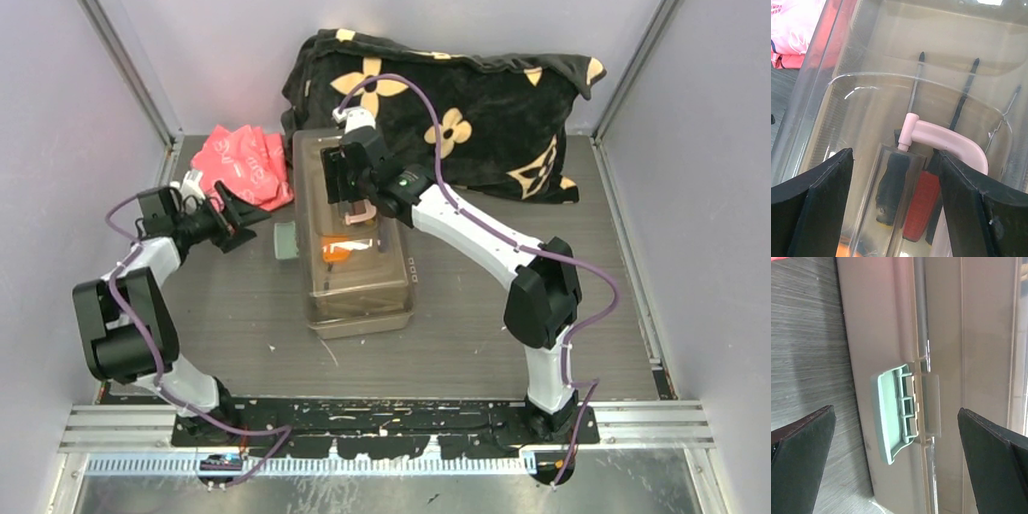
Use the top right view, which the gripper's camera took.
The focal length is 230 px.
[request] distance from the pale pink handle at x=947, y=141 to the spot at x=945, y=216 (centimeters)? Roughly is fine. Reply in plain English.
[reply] The direct distance between the pale pink handle at x=947, y=141 and the spot at x=945, y=216 works out to 5 centimetres.
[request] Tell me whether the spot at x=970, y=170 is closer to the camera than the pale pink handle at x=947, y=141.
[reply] yes
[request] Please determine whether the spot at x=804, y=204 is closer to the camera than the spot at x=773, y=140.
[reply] yes
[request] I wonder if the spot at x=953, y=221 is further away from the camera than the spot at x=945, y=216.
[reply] no
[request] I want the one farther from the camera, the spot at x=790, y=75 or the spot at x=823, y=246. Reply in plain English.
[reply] Of the two, the spot at x=790, y=75 and the spot at x=823, y=246, the farther is the spot at x=790, y=75.
